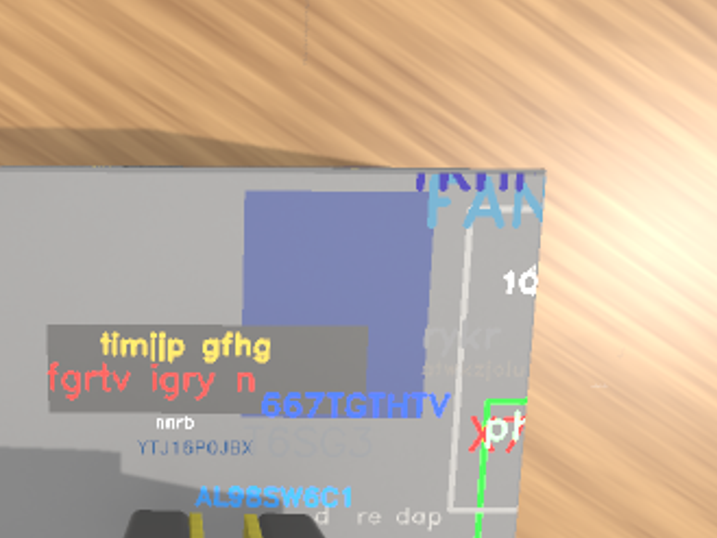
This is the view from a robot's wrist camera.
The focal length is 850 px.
Q1. Identify the one closer to the camera: point (602,438) or the box located at (258,386).
[1] point (602,438)
[2] the box located at (258,386)
A1. [2]

Q2. Let me know how far beyond point (221,443) point (149,51) sits along the viewing direction.
[1] 52.7 centimetres
[2] 14.9 centimetres
[3] 7.9 centimetres
[4] 28.1 centimetres
A2. [3]

Q3. How far back from the lens is point (539,27)?
[1] 22.9 centimetres
[2] 36.2 centimetres
A3. [1]

Q4. which is nearer, point (539,133) or point (158,316)
[1] point (158,316)
[2] point (539,133)
A4. [1]

Q5. What's the z-distance of point (256,262) from the camera?
[1] 12.7 centimetres
[2] 5.9 centimetres
[3] 2.7 centimetres
A5. [1]

